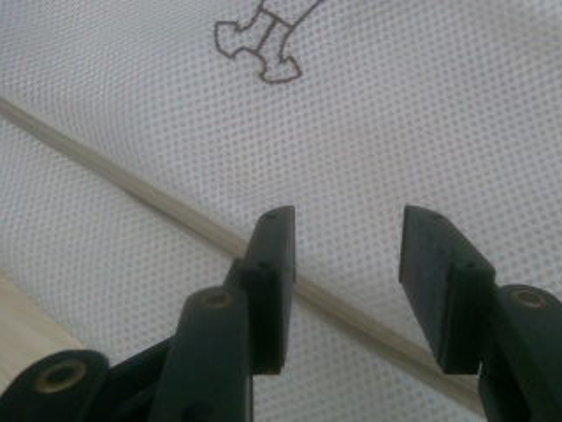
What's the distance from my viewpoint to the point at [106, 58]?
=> 21.7 centimeters.
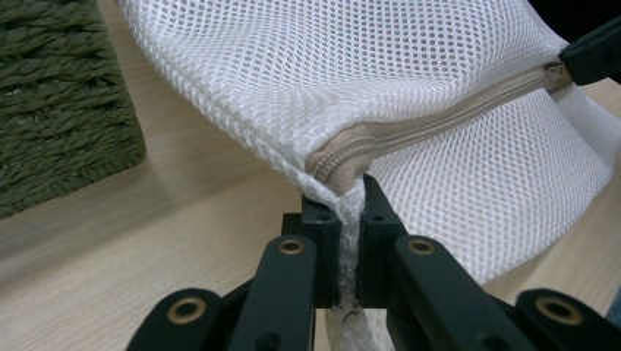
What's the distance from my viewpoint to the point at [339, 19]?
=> 16.6 centimeters.
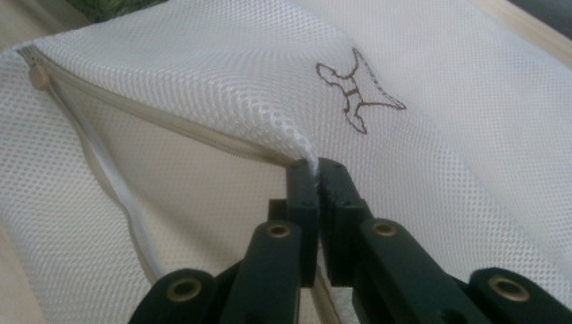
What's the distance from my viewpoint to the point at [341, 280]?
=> 7.8 centimeters.
